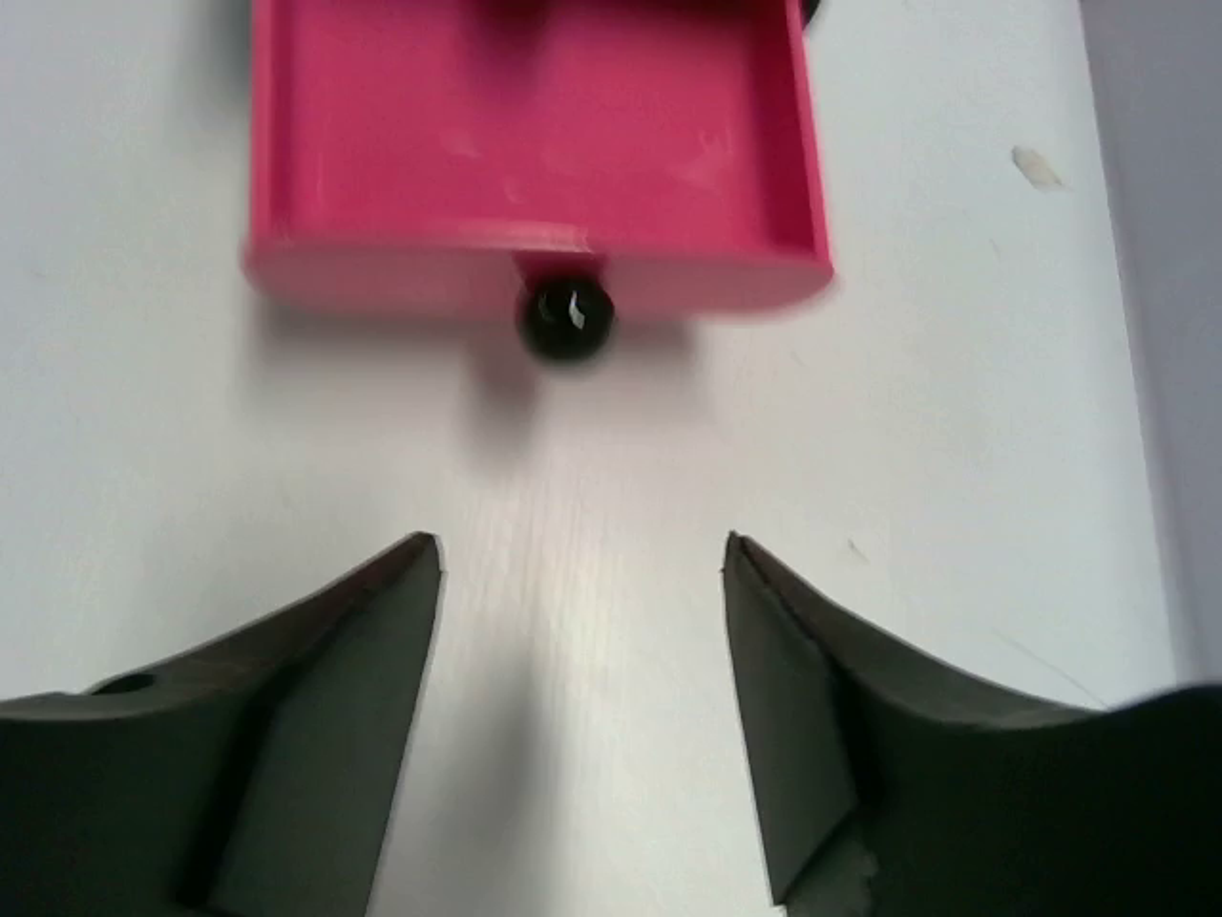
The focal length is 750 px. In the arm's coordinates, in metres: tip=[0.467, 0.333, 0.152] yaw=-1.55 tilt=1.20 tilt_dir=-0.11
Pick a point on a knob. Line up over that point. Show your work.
Knob: pixel (566, 319)
Spot straight below the gripper: (473, 612)
Gap right in the image ≈ 0.011 m
Gap up in the image ≈ 0.080 m
Image right, in the arm's axes = (cos(yaw), sin(yaw)) = (cos(-1.55), sin(-1.55)) = (0.021, -1.000)
Image up, in the arm's axes = (-sin(yaw), cos(yaw)) = (1.000, 0.021)
Move = gap right * image right + gap up * image up = 0.011 * (0.021, -1.000) + 0.080 * (1.000, 0.021) = (0.080, -0.009) m
Goal = tip + move = (0.467, 0.333) + (0.080, -0.009) = (0.547, 0.324) m
Distance to move = sqrt(0.080^2 + (-0.009)^2) = 0.081 m
Already lined up (within 0.02 m)? 0.081 >= 0.02, so no
